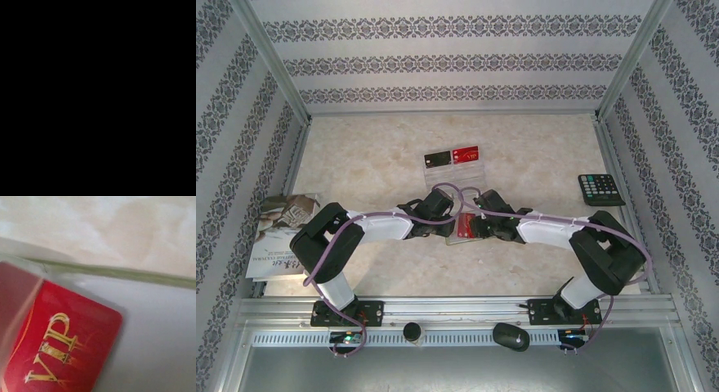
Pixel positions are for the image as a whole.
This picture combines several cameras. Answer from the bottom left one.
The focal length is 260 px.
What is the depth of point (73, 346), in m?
0.096
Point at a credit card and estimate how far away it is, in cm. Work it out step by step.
Pixel: (54, 358)
Endpoints: (12, 351), (92, 387)
Size in pixels = √((92 - 12)² + (387 - 351)²) = 88 px
Physical size ≈ 3.3 cm
Distance from the camera = focal length · physical size / size in pixels = 260 · 3.3 / 88 = 9.8 cm
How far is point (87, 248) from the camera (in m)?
0.110
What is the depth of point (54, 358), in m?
0.096
